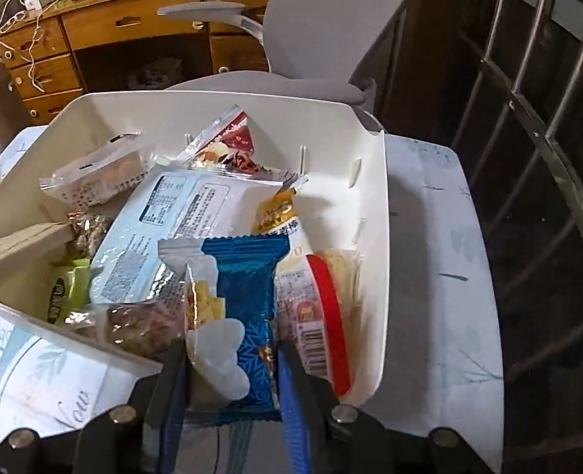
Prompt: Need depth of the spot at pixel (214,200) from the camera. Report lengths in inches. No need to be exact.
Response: 9

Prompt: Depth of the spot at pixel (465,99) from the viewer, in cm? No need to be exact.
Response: 60

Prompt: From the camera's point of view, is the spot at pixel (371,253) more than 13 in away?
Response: no

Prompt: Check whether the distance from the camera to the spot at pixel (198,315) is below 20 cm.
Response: yes

